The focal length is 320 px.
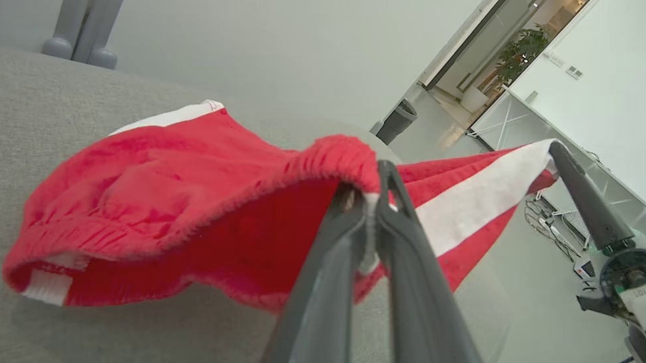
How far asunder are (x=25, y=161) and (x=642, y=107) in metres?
4.307

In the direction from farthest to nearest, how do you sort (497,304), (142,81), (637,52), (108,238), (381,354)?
(637,52), (497,304), (142,81), (381,354), (108,238)

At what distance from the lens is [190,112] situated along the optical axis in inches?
14.19

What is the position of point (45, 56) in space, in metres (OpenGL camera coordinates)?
(-0.294, 0.133, -0.351)

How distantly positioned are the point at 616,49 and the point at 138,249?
14.660 feet

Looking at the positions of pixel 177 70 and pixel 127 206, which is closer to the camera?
pixel 127 206

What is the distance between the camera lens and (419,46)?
1047mm

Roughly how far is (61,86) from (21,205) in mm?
150

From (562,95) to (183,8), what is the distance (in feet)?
12.815

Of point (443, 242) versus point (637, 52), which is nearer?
point (443, 242)

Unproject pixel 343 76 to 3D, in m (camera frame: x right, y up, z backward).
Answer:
(0.065, 0.329, -0.976)

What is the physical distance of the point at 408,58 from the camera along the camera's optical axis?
1.068 meters

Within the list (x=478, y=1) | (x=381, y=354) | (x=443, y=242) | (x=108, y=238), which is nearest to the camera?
(x=108, y=238)

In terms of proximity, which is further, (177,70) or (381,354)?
(177,70)

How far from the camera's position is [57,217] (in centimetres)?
19.4

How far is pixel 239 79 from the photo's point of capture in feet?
2.633

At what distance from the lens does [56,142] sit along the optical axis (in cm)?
26.4

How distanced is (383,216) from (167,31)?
2.322ft

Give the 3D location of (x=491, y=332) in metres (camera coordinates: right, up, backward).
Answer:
(0.236, -0.213, -0.440)

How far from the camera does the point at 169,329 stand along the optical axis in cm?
22.4

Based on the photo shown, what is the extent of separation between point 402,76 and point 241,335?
107.3 centimetres

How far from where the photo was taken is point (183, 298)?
0.242m

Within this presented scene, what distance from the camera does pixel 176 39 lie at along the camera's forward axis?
654mm
